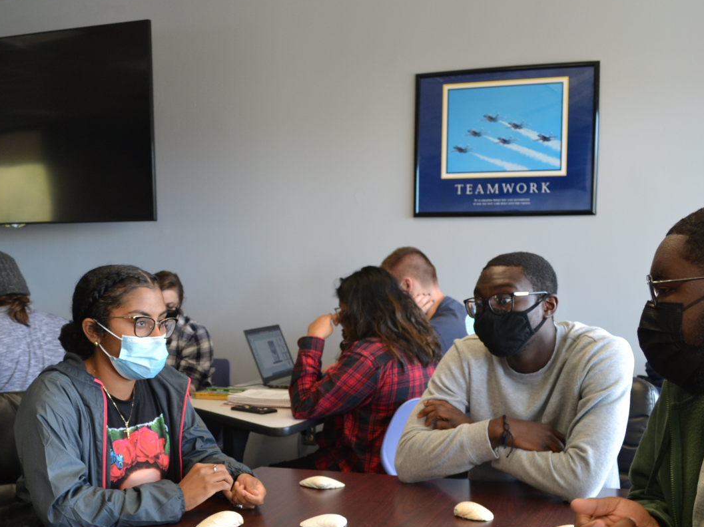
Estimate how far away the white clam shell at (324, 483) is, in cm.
183.1
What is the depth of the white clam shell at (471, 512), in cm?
157.4
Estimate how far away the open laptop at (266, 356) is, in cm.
427.7
